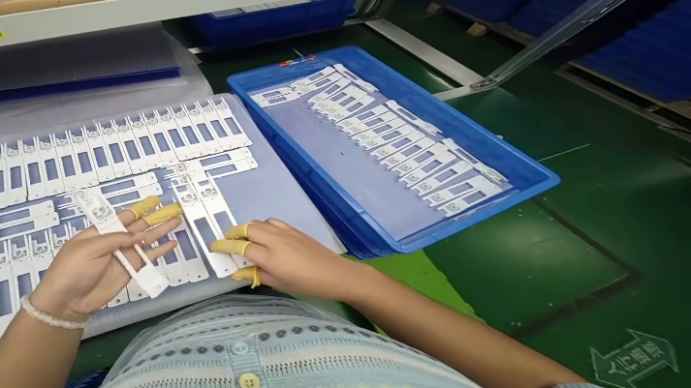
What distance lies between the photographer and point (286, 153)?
24.39 inches

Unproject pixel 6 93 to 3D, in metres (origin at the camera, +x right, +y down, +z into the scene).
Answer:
(-0.621, -0.245, 0.358)

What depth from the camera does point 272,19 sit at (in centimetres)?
91.3

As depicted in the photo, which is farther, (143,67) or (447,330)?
(143,67)

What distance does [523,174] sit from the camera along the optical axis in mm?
781

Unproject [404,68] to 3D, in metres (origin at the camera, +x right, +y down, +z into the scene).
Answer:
(0.208, -0.595, 1.208)

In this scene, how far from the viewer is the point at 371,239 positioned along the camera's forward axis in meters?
0.608

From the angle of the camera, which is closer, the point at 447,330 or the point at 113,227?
the point at 113,227

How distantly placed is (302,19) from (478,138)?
758 millimetres

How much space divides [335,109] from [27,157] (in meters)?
0.642

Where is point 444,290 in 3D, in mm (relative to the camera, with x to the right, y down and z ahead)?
(322, 470, 1527)

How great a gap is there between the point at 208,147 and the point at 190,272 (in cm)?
23.9

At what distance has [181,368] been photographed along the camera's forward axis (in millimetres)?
197

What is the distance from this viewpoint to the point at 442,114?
2.581 feet

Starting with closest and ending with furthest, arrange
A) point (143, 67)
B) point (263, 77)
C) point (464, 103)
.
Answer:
point (143, 67), point (263, 77), point (464, 103)

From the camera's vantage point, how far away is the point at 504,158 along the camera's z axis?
0.773 meters

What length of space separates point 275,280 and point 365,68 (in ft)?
2.400

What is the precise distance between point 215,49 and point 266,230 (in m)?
0.998

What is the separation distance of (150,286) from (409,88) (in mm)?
768

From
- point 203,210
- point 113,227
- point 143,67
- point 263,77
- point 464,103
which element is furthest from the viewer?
point 464,103

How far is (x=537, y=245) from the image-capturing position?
2.015 meters

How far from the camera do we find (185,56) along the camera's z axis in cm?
54.3

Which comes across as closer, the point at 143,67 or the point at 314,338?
the point at 314,338
